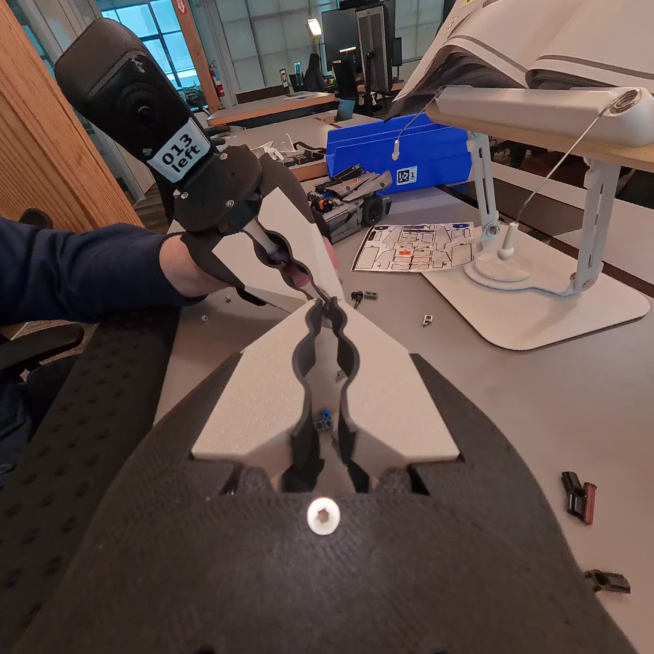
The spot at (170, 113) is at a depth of 15.8cm.
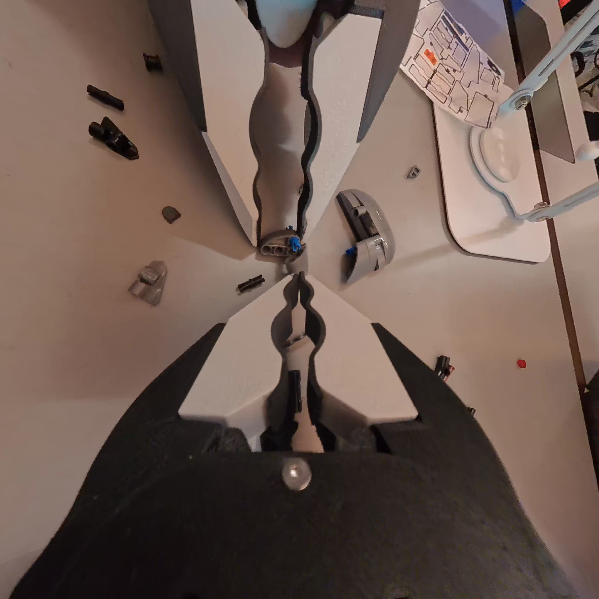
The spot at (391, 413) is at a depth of 6.5cm.
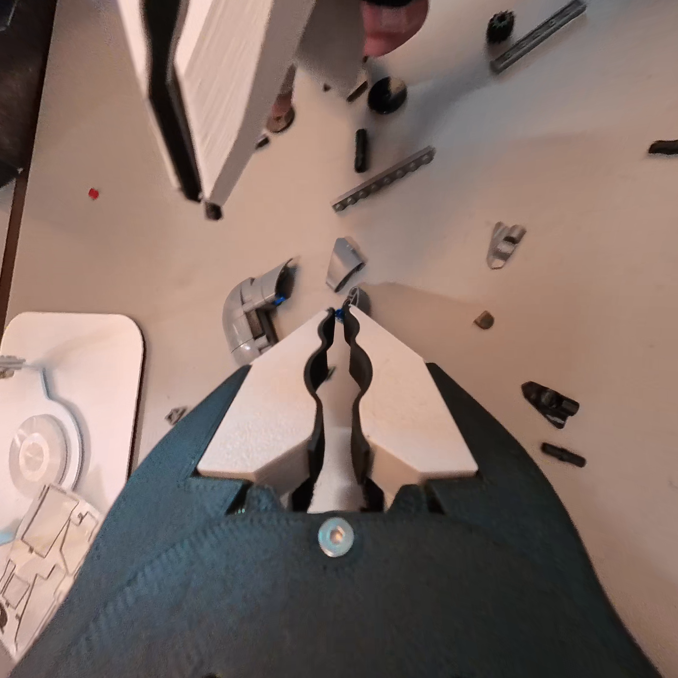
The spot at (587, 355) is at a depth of 13.5cm.
